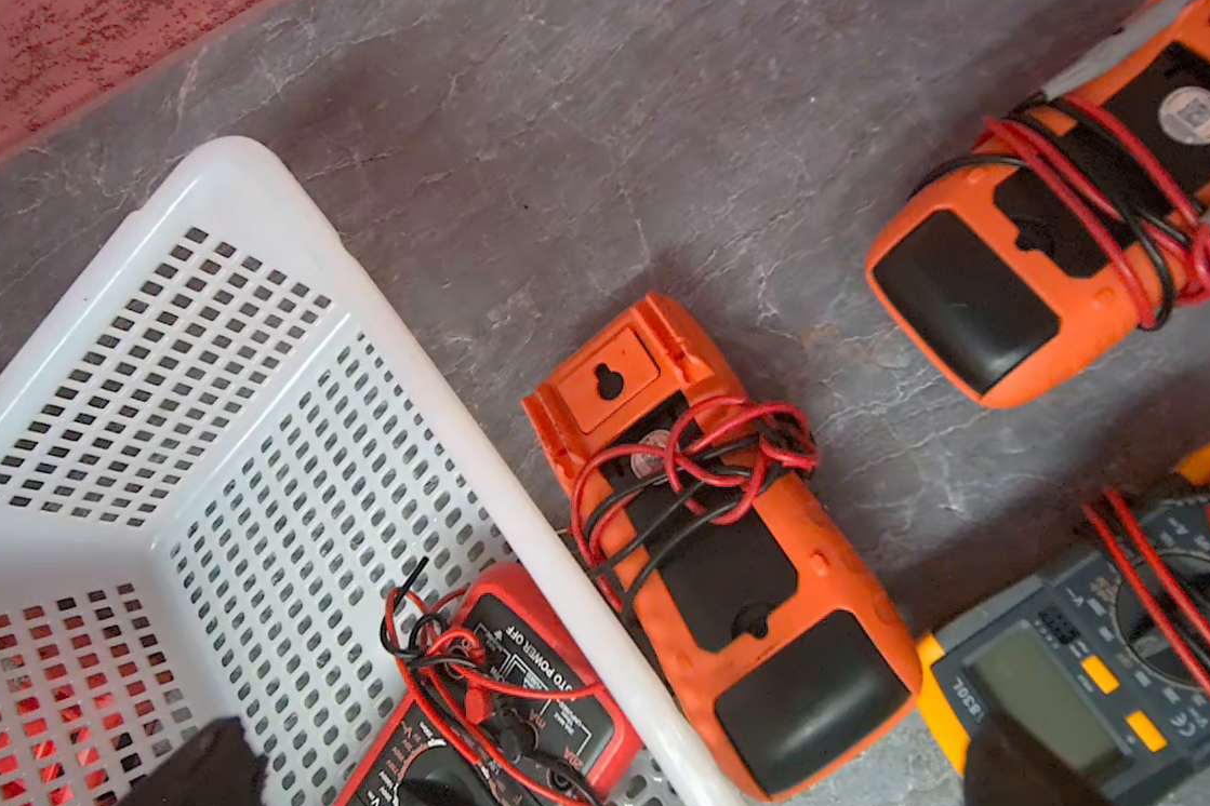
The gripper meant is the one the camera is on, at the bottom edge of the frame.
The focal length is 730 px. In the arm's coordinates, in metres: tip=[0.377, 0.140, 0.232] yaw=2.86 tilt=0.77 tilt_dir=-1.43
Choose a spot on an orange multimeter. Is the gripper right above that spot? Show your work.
Orange multimeter: pixel (758, 612)
Spot straight below the gripper: (780, 621)
Offset right in the image ~ -0.007 m
Offset up in the image ~ 0.002 m
Image right, in the arm's axes = (cos(yaw), sin(yaw)) = (cos(2.86), sin(2.86)) = (-0.961, 0.278)
Image up, in the arm's axes = (-sin(yaw), cos(yaw)) = (-0.278, -0.961)
Move = offset right * image right + offset up * image up = -0.007 * (-0.961, 0.278) + 0.002 * (-0.278, -0.961) = (0.006, -0.004) m
Goal = tip + move = (0.377, 0.140) + (0.006, -0.004) = (0.383, 0.136) m
Length of the move = sqrt(0.006**2 + (-0.004)**2) = 0.007 m
Lined up (within 0.02 m)? 0.007 < 0.02, so yes
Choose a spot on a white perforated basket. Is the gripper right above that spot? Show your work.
White perforated basket: pixel (217, 454)
Spot straight below the gripper: (780, 621)
Offset right in the image ~ -0.302 m
Offset up in the image ~ 0.061 m
Image right, in the arm's axes = (cos(yaw), sin(yaw)) = (cos(2.86), sin(2.86)) = (-0.961, 0.278)
Image up, in the arm's axes = (-sin(yaw), cos(yaw)) = (-0.278, -0.961)
Move = offset right * image right + offset up * image up = -0.302 * (-0.961, 0.278) + 0.061 * (-0.278, -0.961) = (0.273, -0.143) m
Goal = tip + move = (0.377, 0.140) + (0.273, -0.143) = (0.650, -0.003) m
Length of the move = sqrt(0.273**2 + (-0.143)**2) = 0.308 m
Lined up (within 0.02 m)? 0.308 >= 0.02, so no
